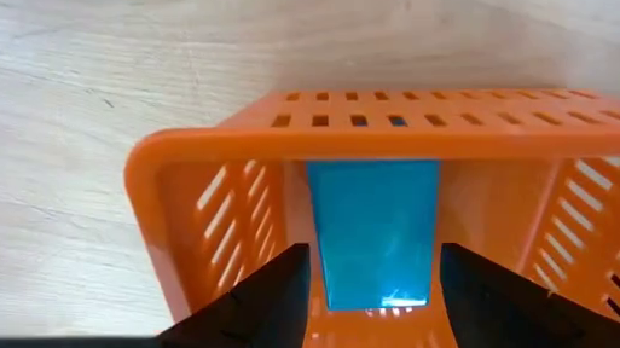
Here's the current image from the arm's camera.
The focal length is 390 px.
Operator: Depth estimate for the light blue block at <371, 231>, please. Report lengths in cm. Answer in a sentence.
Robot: I'd estimate 9.3 centimetres.
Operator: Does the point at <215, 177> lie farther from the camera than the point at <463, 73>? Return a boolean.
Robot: False
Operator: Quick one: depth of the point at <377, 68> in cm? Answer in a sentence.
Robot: I'd say 10.4 centimetres.
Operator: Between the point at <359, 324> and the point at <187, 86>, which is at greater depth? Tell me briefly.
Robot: Looks like the point at <359, 324>.
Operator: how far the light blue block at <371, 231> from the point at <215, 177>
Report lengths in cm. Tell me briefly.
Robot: Just about 3.9 centimetres.
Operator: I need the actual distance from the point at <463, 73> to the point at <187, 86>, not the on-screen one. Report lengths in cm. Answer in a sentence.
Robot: I'd say 7.4 centimetres.
